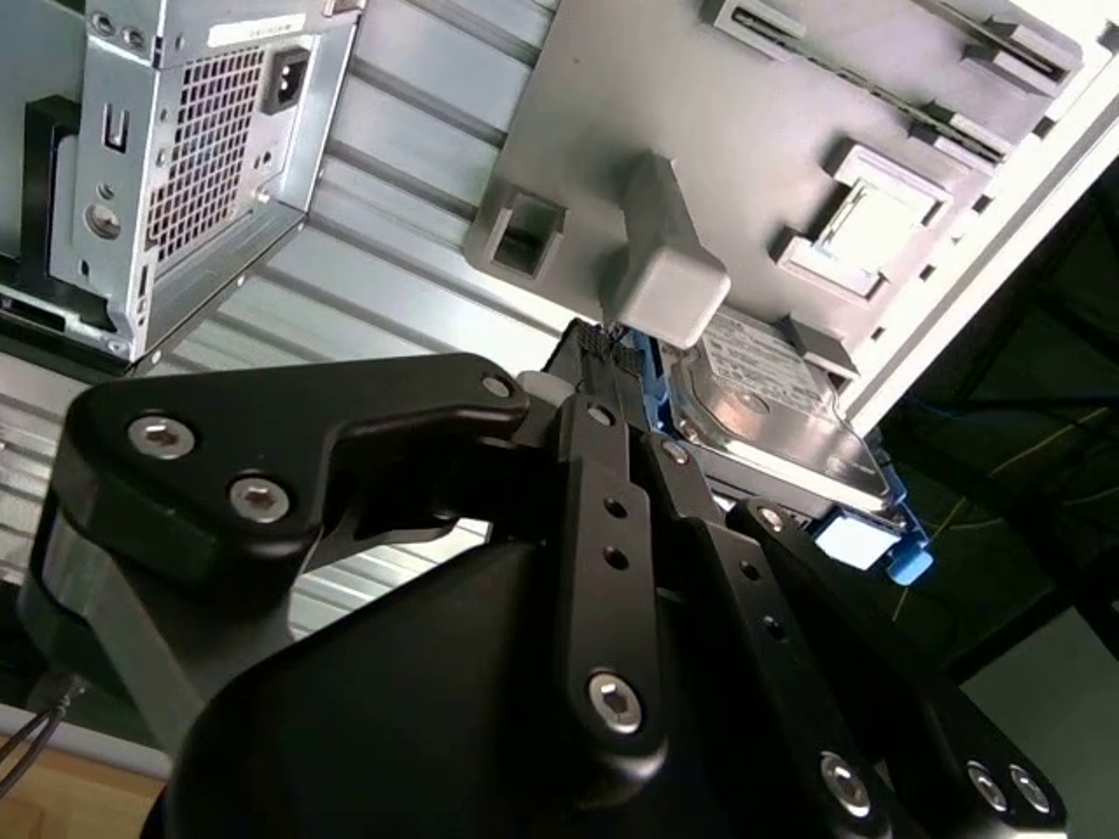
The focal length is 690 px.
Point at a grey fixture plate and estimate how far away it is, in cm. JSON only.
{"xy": [635, 77], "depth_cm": 30.8}
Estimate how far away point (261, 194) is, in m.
0.308
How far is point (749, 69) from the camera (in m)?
0.304
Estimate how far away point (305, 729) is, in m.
0.056
